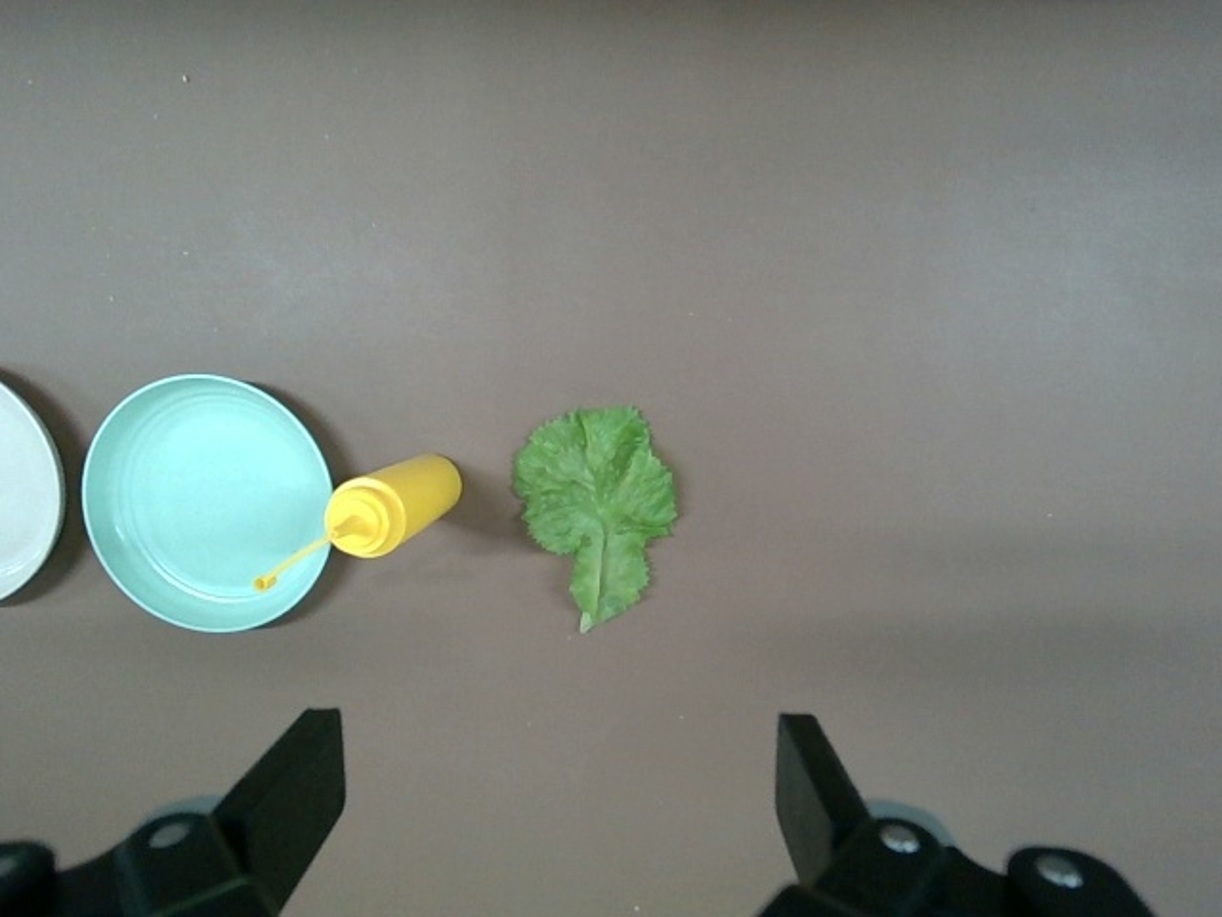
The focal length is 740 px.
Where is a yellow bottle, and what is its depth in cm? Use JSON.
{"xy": [375, 511], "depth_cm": 41.7}
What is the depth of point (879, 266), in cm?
52.8
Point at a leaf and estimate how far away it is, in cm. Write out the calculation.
Position in the image: (596, 488)
Endpoints: (558, 419), (642, 586)
Size in the image = sqrt((642 - 558)^2 + (586 - 419)^2) = 187 px
Actual size ≈ 14.1 cm
Depth = focal length * actual size / size in the image = 740 * 14.1 / 187 = 55.8 cm
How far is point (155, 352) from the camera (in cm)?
57.1
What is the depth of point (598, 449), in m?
0.542
